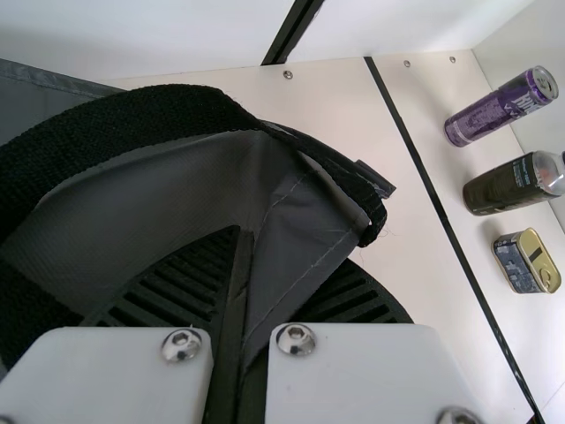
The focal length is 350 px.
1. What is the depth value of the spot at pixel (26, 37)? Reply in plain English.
Measured from the camera, the spot at pixel (26, 37) is 29.5 centimeters away.
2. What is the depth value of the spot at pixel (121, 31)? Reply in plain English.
Measured from the camera, the spot at pixel (121, 31) is 32.8 centimeters away.
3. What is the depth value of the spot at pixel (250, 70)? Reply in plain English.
Measured from the camera, the spot at pixel (250, 70) is 46.4 centimeters away.
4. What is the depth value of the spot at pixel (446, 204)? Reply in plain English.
Measured from the camera, the spot at pixel (446, 204) is 54.8 centimeters away.
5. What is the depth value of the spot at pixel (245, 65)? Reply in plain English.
Measured from the camera, the spot at pixel (245, 65) is 46.2 centimeters away.
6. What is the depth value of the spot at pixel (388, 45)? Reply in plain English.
Measured from the camera, the spot at pixel (388, 45) is 56.8 centimeters away.
